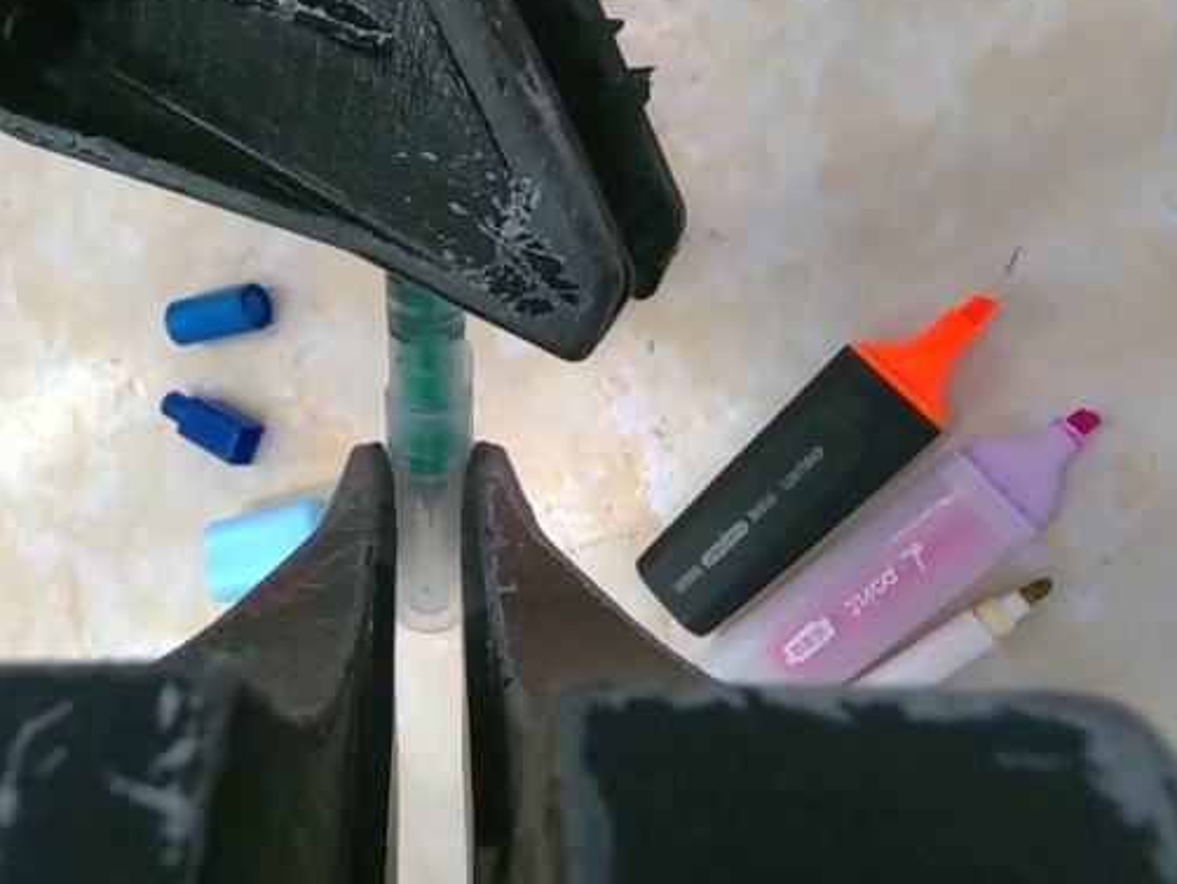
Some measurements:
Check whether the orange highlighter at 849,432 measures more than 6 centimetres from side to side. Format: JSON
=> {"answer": false}
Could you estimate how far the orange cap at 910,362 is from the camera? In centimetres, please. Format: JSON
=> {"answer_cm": 22.2}
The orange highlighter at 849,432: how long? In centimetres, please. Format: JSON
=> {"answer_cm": 10.0}
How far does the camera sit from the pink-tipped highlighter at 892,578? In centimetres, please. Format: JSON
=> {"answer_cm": 21.6}
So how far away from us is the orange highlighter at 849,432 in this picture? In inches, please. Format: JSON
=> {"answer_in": 8.8}
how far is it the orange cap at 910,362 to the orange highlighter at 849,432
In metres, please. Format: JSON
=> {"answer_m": 0.020}
